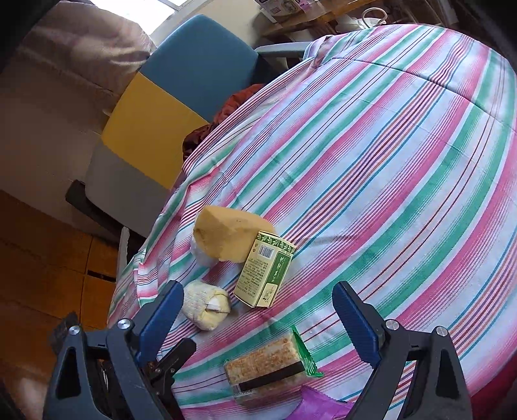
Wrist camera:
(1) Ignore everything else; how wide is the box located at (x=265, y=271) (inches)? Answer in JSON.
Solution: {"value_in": 1.6}
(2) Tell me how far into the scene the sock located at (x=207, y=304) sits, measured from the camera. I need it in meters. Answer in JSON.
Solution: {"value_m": 0.199}
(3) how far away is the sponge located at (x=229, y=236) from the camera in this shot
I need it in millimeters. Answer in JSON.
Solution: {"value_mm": 169}
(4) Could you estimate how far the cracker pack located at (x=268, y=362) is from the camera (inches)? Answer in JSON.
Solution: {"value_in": 5.8}
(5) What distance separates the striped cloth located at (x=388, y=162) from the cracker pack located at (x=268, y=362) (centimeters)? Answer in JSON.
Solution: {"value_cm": 22.1}
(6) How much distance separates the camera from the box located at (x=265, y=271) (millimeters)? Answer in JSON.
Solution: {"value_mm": 177}
